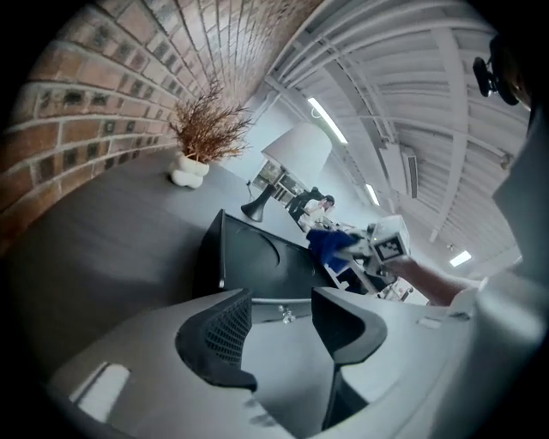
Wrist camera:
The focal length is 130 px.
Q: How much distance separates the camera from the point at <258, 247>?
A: about 0.201 meters
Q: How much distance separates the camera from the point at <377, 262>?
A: about 0.245 meters
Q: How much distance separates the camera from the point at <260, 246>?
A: about 0.205 meters
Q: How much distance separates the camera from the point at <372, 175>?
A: about 3.000 meters
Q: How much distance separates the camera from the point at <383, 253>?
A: about 0.225 meters
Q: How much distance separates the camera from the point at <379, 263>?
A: about 0.241 meters
